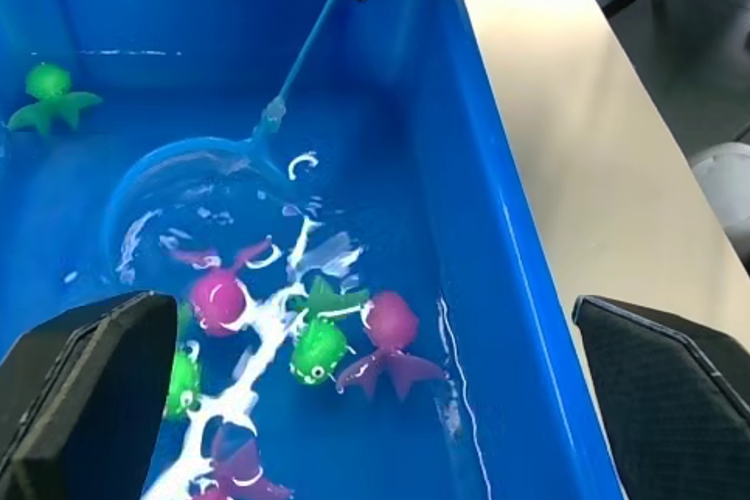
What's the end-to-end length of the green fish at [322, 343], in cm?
2.1 centimeters
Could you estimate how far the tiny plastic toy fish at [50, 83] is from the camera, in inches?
9.2 inches
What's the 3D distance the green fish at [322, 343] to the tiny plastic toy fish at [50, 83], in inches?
5.9 inches
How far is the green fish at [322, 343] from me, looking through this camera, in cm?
19.3 centimeters
